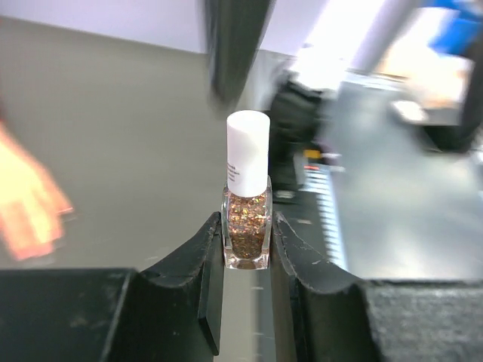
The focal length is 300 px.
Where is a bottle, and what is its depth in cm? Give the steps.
Location: (247, 191)
Opposite edges: (224, 189), (271, 189)
Apparent span = 271 - 224 = 47 px
True span ≈ 1.9 cm
Depth = focal length × true span / apparent span = 300 × 1.9 / 47 = 12.1 cm
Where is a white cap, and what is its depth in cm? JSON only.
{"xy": [247, 126], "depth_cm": 10.0}
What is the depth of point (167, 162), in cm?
45.7
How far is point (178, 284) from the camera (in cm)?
6.3
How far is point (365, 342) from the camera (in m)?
0.032
